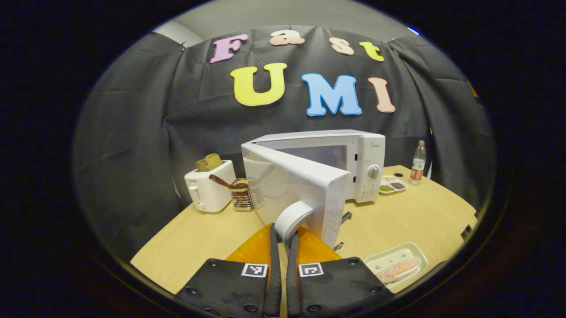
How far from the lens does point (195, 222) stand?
0.401 metres

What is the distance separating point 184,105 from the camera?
68.5cm

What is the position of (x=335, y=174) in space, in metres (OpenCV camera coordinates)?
(0.046, 0.013, 0.115)

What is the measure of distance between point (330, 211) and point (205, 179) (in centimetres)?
44.6

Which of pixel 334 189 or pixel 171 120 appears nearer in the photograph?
pixel 334 189

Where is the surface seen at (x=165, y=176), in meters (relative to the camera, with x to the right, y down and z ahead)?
(-0.723, 0.103, 0.643)

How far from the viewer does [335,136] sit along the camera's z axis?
39.3 cm

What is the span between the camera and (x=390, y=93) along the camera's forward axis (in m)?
0.708

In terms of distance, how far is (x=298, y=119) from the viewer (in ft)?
2.538

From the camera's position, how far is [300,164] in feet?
0.501

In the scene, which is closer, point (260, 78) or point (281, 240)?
point (281, 240)

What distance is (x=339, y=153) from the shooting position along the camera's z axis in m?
0.483

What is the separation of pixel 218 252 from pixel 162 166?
71.1 cm

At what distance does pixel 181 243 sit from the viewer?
276 mm

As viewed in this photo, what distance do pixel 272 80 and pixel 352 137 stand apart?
62.4cm

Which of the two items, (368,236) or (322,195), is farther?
(368,236)

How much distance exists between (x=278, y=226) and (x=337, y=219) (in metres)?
0.058
